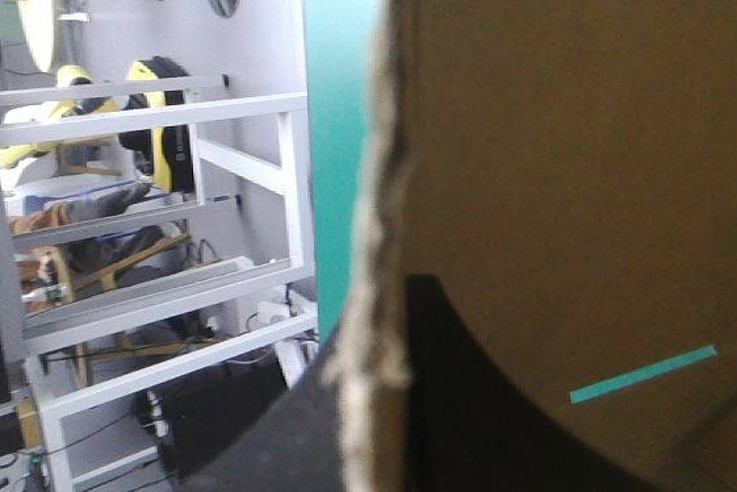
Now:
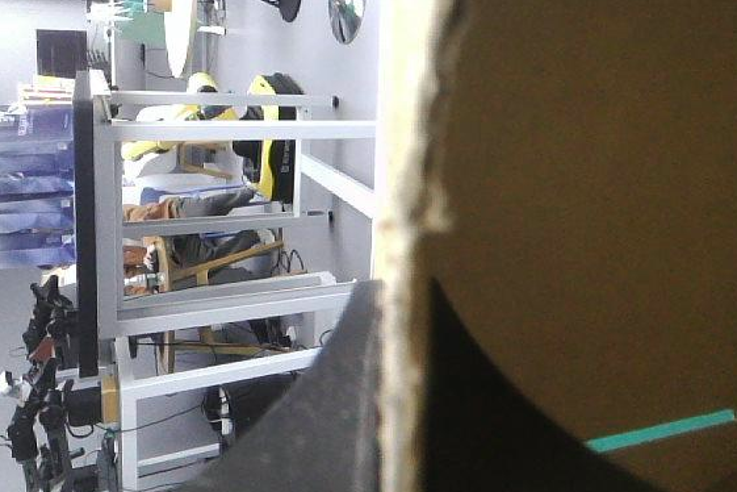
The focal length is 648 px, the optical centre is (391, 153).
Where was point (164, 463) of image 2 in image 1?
[100, 476]
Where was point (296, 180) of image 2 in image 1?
[195, 167]
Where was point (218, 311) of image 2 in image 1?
[132, 314]
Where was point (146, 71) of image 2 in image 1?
[5, 70]
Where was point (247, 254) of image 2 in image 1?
[152, 251]
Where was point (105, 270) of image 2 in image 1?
[0, 291]
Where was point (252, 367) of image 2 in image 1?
[179, 365]
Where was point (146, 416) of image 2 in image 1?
[73, 433]
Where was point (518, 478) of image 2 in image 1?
on the gripper
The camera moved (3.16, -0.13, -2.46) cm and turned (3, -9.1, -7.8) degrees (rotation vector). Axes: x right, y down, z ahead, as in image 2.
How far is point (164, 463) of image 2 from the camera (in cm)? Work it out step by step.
Match in image 1: (100, 476)
Lens distortion: small
Corrected for the turn = (100, 476) rotated by (-3, 9.1, 7.8) degrees = (170, 463)
Shift in x = 170 - 164 = 6 px, too small to triangulate
Estimated depth ≈ 271.7 cm
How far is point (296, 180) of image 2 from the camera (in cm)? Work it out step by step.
Match in image 1: (195, 167)
Lens distortion: small
Corrected for the turn = (195, 167) rotated by (-3, 9.1, 7.8) degrees = (300, 181)
Shift in x = 300 - 296 = 4 px, too small to triangulate
Estimated depth ≈ 394.5 cm
